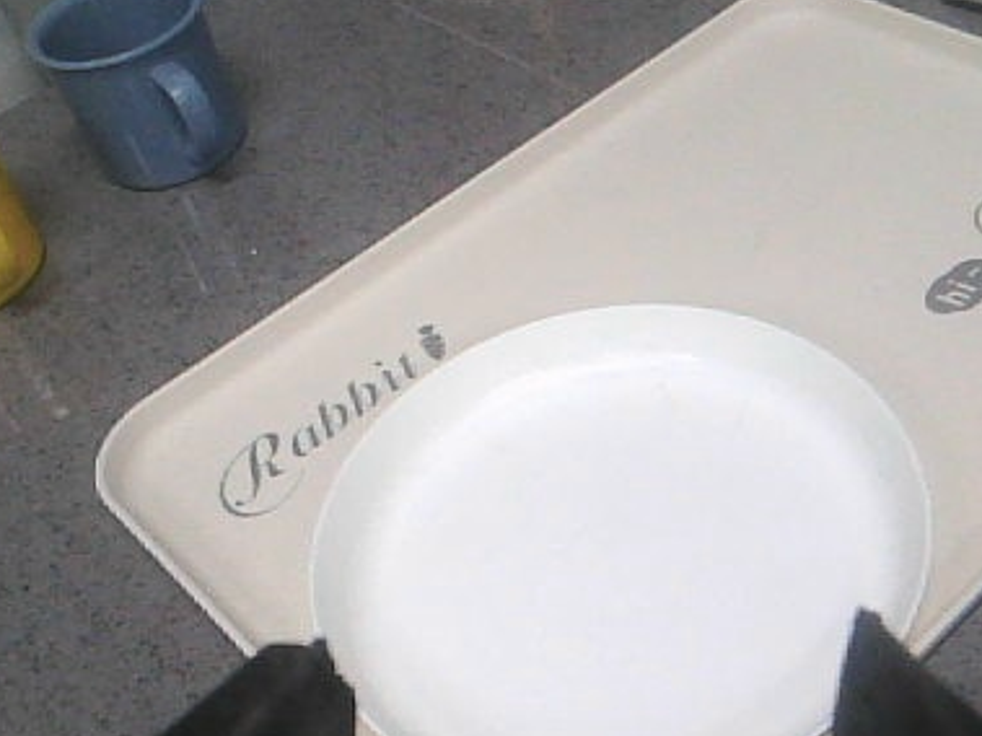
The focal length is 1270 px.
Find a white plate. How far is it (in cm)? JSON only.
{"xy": [602, 548], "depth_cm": 39.2}
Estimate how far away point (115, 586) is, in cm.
41.6
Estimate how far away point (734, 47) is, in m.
0.565
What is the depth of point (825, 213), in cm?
48.4
